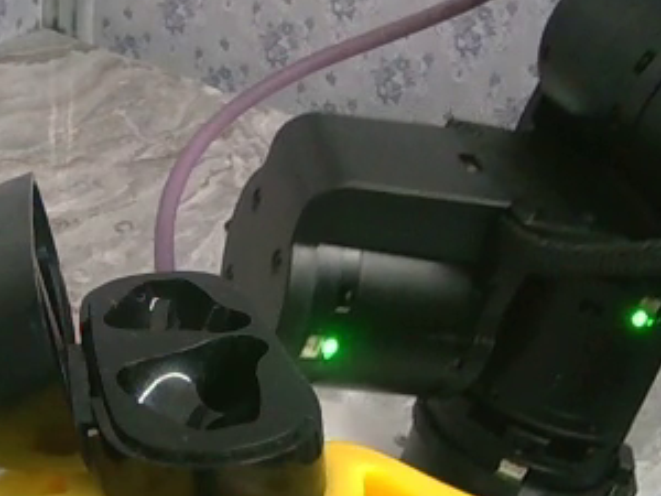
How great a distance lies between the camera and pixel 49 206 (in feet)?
1.965

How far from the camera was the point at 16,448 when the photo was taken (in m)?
0.077

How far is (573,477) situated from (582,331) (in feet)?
0.167

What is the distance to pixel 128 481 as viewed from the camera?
2.86 inches

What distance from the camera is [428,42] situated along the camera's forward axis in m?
0.788

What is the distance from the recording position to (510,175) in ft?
0.726

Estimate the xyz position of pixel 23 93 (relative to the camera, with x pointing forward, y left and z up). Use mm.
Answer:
(727, 271, 136)

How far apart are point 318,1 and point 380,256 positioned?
2.094 feet

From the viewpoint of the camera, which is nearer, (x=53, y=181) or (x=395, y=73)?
(x=53, y=181)

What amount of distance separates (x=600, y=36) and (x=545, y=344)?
77 mm

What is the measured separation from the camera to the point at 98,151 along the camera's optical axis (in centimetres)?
67.1

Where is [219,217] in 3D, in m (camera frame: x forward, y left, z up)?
(0.631, 0.082, 0.023)

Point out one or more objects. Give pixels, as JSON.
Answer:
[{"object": "black charging case", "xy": [201, 400]}]

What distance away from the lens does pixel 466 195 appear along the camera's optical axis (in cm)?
21.1

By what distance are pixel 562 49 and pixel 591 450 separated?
110 millimetres

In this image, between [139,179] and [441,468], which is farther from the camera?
[139,179]

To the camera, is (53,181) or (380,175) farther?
(53,181)

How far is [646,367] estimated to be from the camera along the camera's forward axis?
9.51 inches
